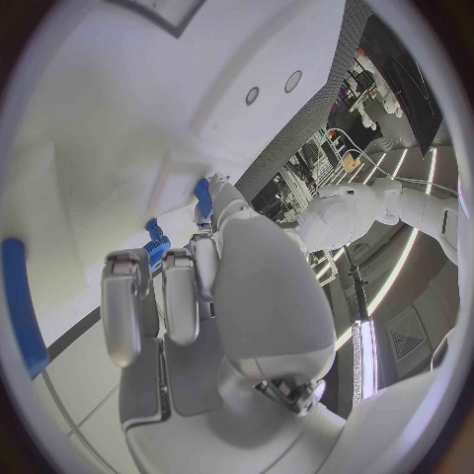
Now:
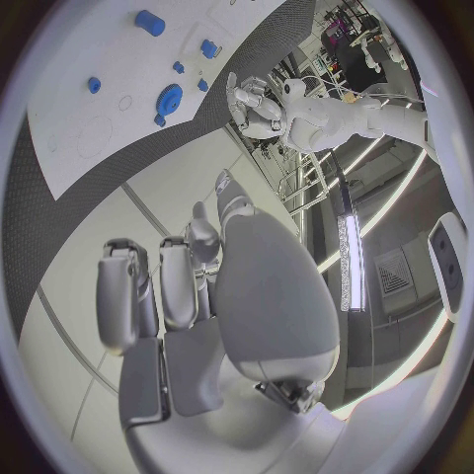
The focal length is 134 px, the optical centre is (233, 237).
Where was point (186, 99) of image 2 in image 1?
[179, 235]
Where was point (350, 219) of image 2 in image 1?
[365, 326]
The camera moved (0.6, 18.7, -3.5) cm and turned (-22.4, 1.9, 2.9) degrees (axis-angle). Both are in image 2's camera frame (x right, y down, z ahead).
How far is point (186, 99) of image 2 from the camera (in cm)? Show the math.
Same point in image 1: (179, 235)
Lens distortion: too large to triangulate
Depth by eye: about 25.3 cm
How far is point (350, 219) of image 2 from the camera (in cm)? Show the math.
Same point in image 1: (365, 326)
Lens distortion: too large to triangulate
Depth by eye: about 50.5 cm
